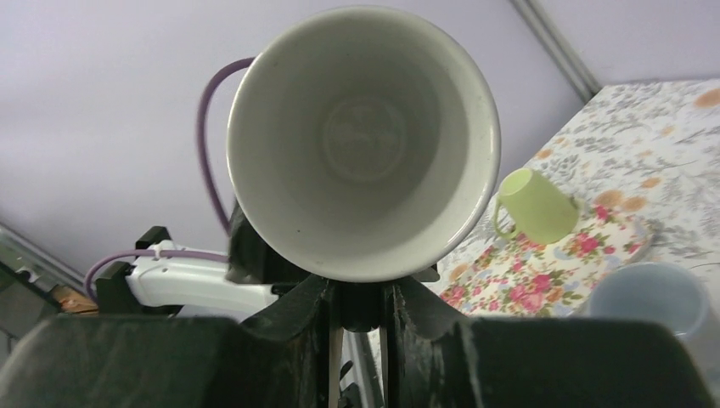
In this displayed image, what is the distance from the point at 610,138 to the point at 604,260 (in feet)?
0.882

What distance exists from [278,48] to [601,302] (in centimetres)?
36.6

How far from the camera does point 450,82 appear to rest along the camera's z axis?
9.8cm

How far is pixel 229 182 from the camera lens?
2.472ft

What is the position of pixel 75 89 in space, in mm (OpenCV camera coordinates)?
(-531, -219, 670)

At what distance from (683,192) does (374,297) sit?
516 millimetres

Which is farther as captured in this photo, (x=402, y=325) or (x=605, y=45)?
(x=605, y=45)

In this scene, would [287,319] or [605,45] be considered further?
[605,45]

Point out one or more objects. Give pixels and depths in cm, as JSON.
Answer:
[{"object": "mug", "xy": [365, 144], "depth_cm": 13.2}]

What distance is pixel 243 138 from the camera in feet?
0.304

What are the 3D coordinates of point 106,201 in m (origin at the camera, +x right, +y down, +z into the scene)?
(-0.519, -0.013, 0.734)

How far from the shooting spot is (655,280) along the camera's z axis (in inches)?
12.53

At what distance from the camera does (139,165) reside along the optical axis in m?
0.724

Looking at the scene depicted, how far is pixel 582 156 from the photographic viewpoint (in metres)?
0.642

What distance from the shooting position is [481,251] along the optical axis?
0.671 metres

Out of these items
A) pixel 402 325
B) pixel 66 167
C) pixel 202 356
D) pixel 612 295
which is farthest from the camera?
pixel 66 167

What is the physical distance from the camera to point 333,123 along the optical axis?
12.9 cm

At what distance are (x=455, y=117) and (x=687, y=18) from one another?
2.088 ft
